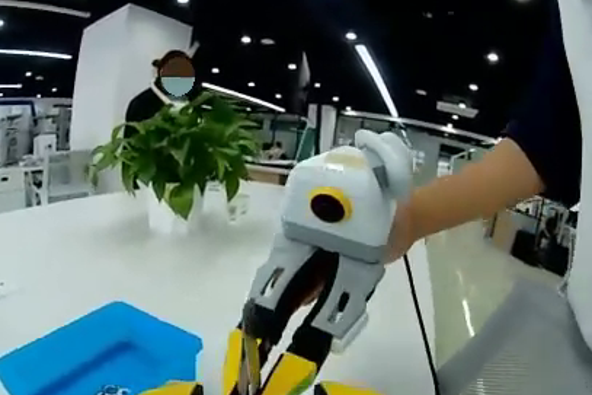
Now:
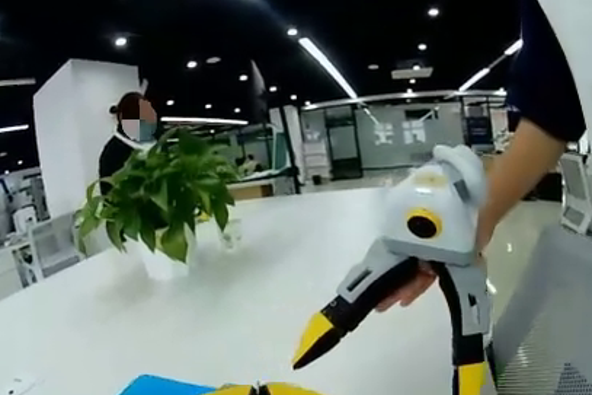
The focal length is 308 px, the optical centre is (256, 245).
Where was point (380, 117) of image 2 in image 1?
[415, 142]
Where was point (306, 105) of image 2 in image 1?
[346, 110]
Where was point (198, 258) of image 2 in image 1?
[200, 222]
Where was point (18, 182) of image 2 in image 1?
[46, 109]
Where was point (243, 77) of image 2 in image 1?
[292, 66]
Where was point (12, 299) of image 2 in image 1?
[12, 215]
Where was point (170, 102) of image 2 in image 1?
[215, 70]
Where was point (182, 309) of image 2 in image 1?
[172, 261]
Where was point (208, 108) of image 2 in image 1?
[250, 86]
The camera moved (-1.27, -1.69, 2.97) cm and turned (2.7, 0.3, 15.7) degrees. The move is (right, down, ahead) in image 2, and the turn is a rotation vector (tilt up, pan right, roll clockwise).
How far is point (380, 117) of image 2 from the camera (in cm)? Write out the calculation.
In image 1: (415, 142)
Lens distortion: too large to triangulate
Depth ≈ 527.7 cm
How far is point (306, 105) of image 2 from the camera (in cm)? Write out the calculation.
In image 1: (346, 110)
Lens distortion: too large to triangulate
Depth ≈ 556.9 cm
